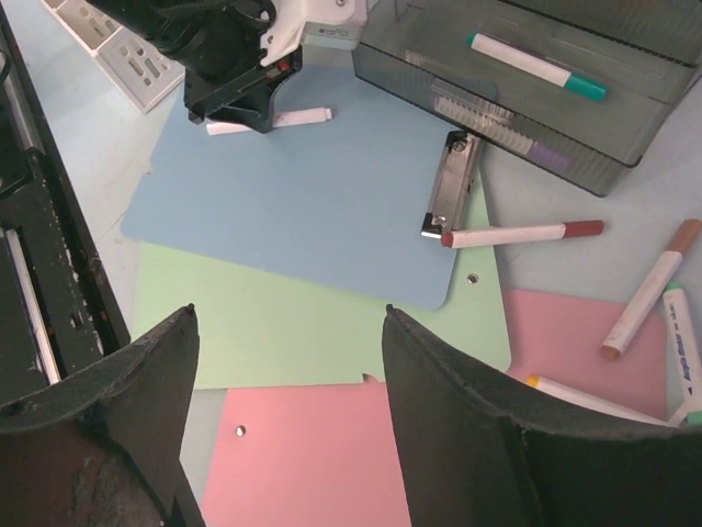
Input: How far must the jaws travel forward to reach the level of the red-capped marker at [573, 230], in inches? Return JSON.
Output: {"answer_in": 6.4}
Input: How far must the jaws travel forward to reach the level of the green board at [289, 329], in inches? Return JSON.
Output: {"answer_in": 4.7}
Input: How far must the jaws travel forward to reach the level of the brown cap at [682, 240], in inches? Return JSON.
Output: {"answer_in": 5.6}
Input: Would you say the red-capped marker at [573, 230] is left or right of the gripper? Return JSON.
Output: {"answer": "right"}
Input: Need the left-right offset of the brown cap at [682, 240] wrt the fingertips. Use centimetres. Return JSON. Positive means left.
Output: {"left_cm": -28.2}
